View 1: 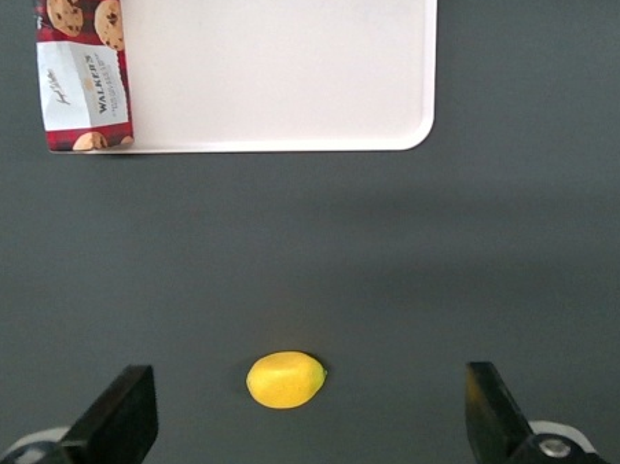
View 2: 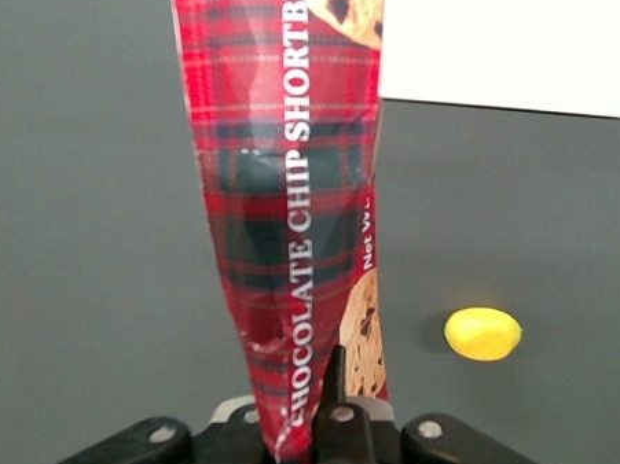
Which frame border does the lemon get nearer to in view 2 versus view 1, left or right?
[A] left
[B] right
B
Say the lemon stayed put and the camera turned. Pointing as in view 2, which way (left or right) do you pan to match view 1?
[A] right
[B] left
A
